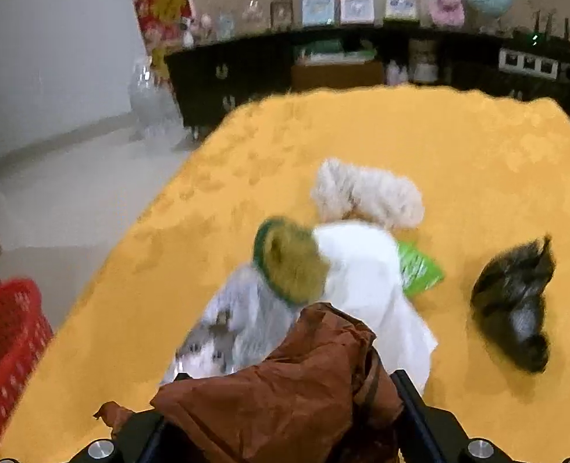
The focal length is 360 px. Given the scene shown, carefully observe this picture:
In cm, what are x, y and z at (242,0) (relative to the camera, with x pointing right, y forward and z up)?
(-20.7, 150.1, 115.3)

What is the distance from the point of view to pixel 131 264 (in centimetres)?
28.7

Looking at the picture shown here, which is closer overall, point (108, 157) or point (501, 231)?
point (501, 231)

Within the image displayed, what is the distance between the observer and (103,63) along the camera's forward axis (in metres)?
1.862

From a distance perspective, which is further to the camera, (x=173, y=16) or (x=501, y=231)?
(x=173, y=16)

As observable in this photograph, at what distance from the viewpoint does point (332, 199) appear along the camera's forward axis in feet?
0.892

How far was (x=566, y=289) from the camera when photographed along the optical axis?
0.634ft

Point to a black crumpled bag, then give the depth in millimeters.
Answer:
[515, 305], 160 millimeters

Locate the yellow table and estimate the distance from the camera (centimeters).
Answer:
(556, 433), 12.3 centimeters

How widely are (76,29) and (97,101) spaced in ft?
1.788

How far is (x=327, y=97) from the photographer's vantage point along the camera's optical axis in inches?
21.51

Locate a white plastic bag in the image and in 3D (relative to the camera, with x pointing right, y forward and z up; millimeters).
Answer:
(364, 270), at (41, 184, -20)

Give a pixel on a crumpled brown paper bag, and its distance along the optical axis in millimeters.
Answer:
[282, 433], 77 millimeters

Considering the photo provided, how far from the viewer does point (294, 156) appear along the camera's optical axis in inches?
15.43

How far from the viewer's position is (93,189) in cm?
143.9

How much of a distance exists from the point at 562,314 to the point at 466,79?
116.0 centimetres

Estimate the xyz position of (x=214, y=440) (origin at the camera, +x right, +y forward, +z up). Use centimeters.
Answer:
(-1.8, 7.6, -5.0)

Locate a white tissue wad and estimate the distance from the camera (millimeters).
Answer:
(367,194), 255 millimeters

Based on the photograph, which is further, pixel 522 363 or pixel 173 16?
pixel 173 16

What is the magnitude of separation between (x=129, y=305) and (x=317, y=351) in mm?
197

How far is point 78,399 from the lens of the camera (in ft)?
0.611

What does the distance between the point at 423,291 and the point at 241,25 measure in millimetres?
1429
